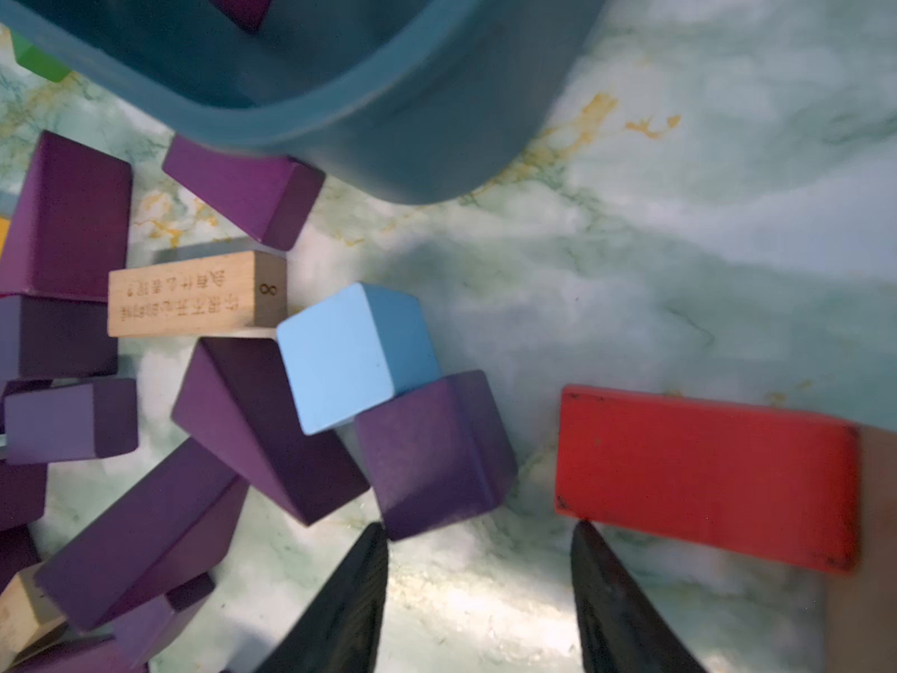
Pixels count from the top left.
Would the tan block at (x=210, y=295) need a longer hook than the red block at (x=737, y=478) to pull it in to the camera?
yes
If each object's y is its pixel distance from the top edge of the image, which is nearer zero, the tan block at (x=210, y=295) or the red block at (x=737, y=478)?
the tan block
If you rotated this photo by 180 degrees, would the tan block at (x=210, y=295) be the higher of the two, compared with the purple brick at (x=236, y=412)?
no
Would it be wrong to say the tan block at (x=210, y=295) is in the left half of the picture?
no
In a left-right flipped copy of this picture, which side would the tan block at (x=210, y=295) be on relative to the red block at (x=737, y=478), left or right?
right
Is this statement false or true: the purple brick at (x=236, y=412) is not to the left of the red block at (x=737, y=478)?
false
